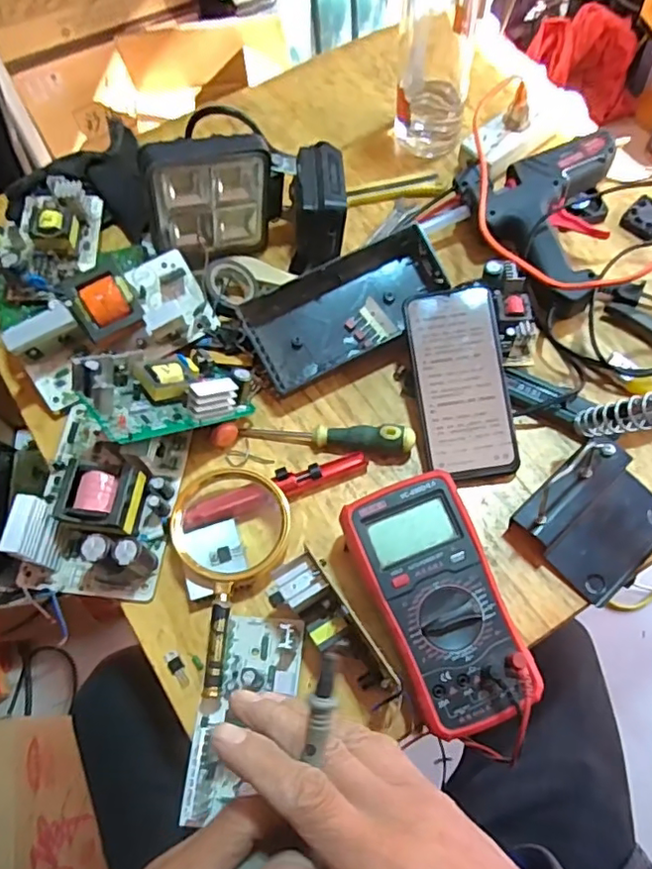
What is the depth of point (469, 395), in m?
0.483
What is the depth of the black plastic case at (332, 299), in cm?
51.5
